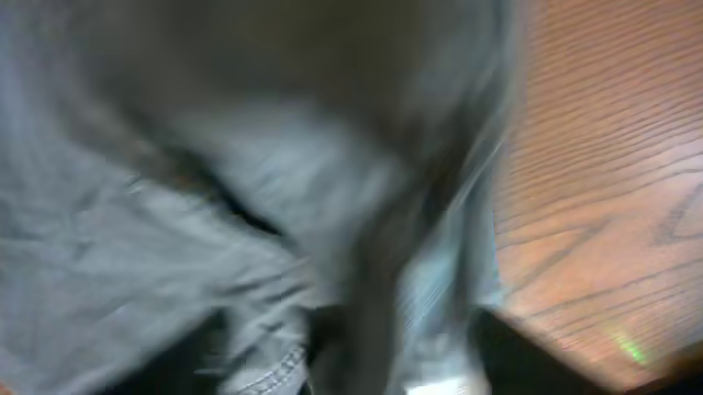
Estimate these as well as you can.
Estimate how far from the lens the grey garment @ 165,219 is. (Unit: centimetres) Roughly is fine. Answer in JSON. Answer: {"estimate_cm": 17}
Estimate how far from the lens pixel 337,157 is. (Unit: centimetres) Roughly is fine. Answer in JSON. Answer: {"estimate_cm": 18}
Estimate how far from the lens pixel 333,160 is. (Unit: centimetres) Roughly is fine. Answer in JSON. Answer: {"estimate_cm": 18}
Estimate how far from the lens pixel 394,319 is. (Unit: centimetres) Roughly is fine. Answer in JSON. Answer: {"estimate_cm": 23}
Estimate how far from the lens pixel 600,258 is. (Unit: centimetres) Roughly is fine. Answer in JSON. Answer: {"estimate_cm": 24}
Estimate how far from the lens pixel 60,241 is. (Unit: centimetres) Roughly is fine. Answer in JSON. Answer: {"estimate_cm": 17}
